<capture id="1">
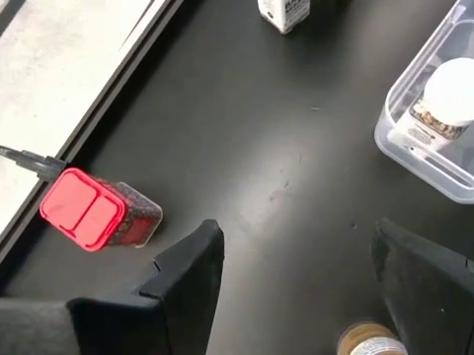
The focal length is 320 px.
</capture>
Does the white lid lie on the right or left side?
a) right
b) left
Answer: a
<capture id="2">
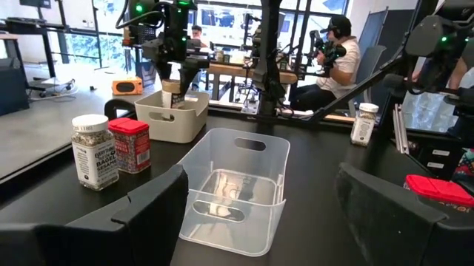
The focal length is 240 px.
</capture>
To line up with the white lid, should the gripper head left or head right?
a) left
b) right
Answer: a
